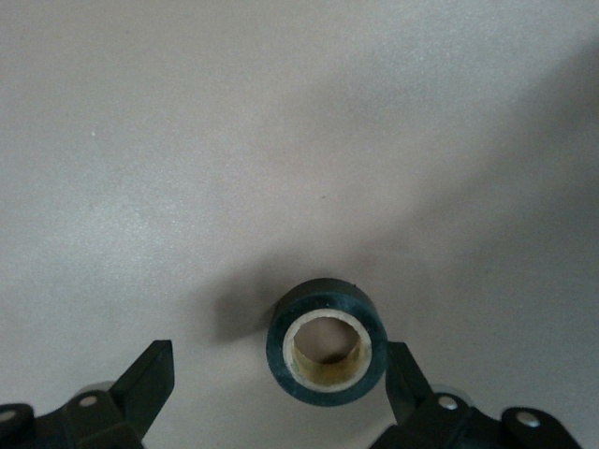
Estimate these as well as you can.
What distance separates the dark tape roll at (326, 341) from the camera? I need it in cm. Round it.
about 17 cm

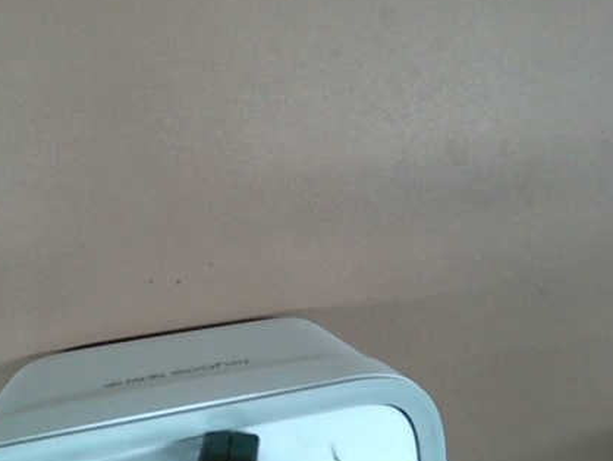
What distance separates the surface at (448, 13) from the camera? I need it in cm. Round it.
about 28 cm

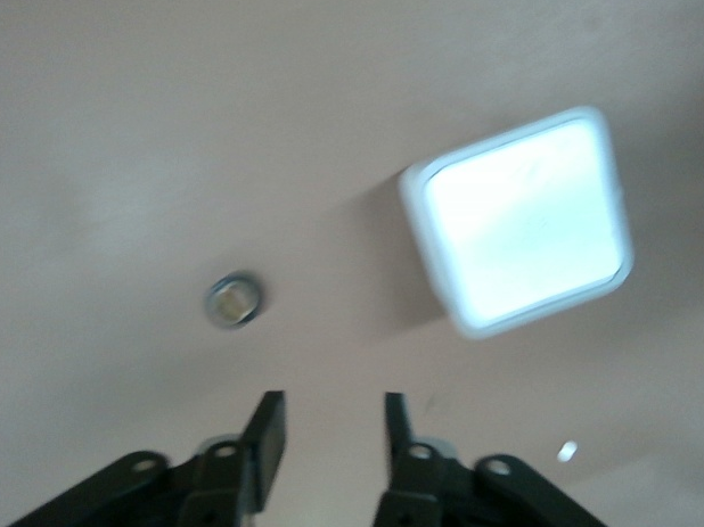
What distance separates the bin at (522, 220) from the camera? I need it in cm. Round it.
about 34 cm

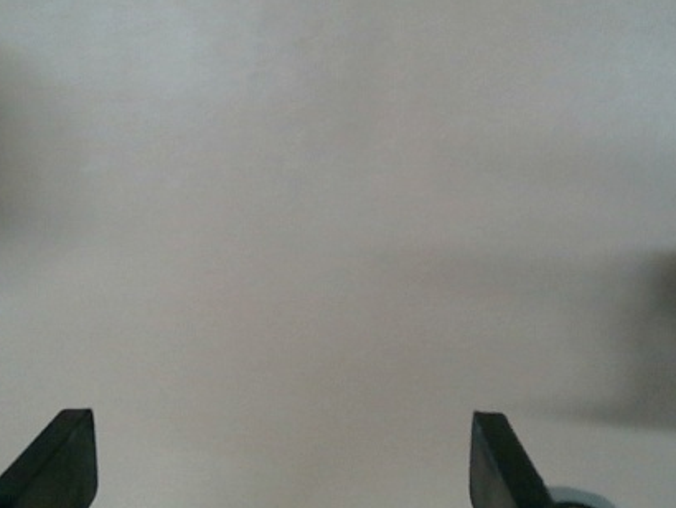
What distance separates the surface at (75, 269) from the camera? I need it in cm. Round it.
about 58 cm

